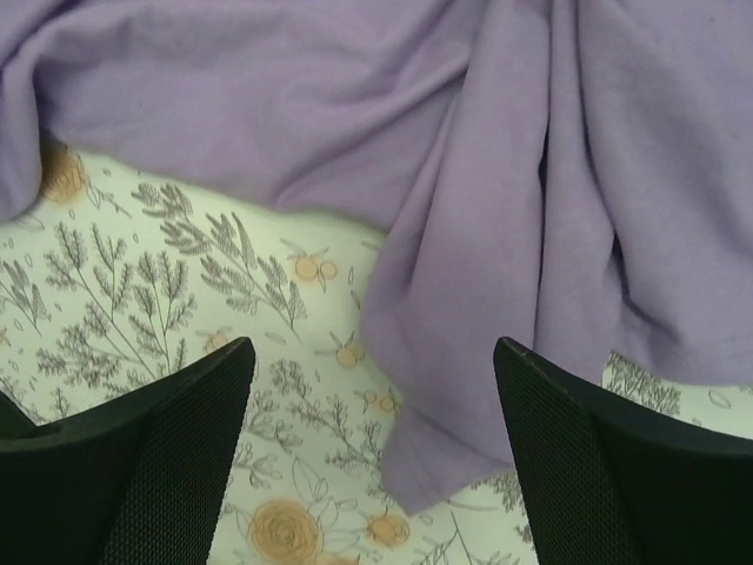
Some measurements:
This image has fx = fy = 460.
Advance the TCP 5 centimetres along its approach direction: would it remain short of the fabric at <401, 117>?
yes
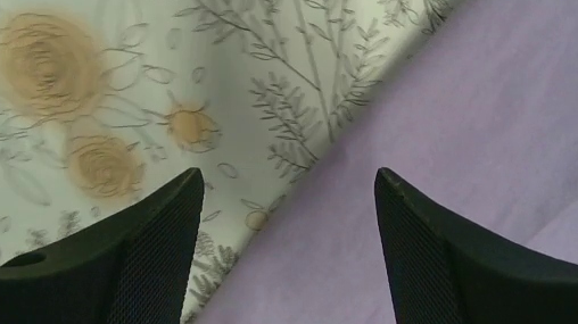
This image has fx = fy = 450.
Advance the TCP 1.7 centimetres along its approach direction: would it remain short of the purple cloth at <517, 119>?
yes
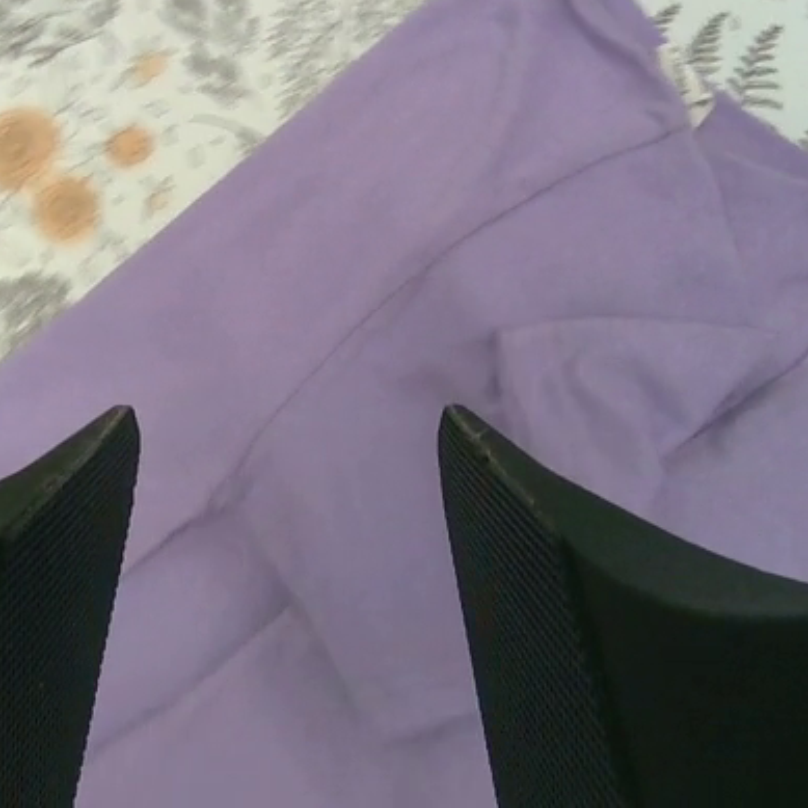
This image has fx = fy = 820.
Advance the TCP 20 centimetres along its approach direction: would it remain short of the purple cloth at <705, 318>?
no
